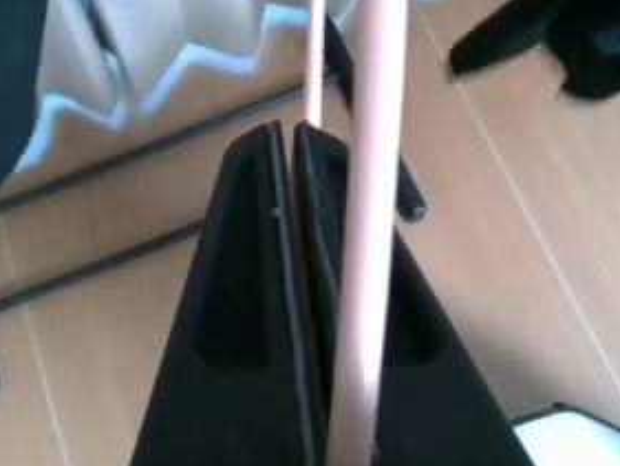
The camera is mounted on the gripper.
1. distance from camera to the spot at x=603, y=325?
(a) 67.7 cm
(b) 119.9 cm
b
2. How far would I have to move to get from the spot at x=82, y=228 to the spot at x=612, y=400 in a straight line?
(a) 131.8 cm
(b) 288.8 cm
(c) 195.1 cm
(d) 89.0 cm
d
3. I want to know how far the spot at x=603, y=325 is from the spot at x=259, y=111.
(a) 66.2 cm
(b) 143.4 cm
a
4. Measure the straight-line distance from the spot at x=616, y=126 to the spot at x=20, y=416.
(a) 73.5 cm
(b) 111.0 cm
b
